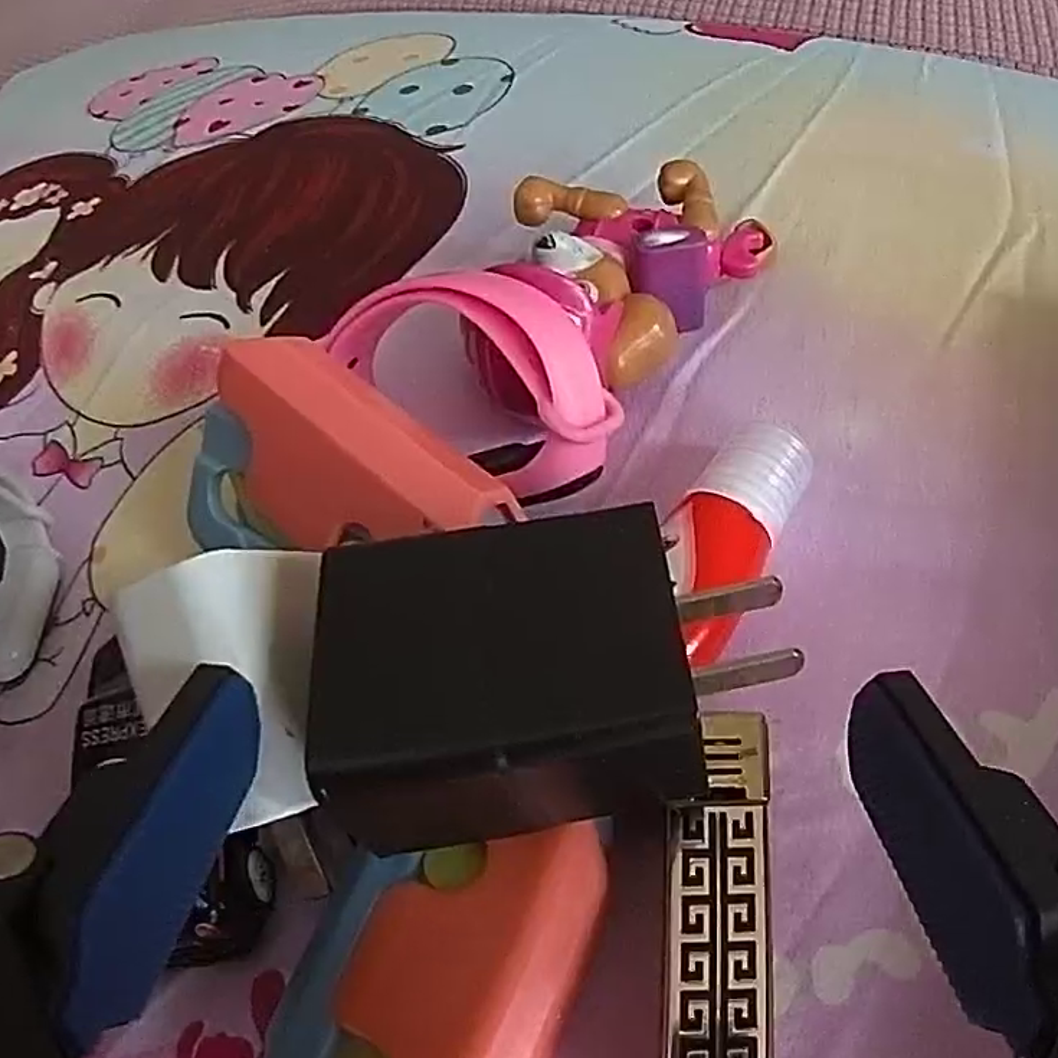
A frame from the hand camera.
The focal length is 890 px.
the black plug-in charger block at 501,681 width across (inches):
2
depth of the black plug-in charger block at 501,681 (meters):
0.11
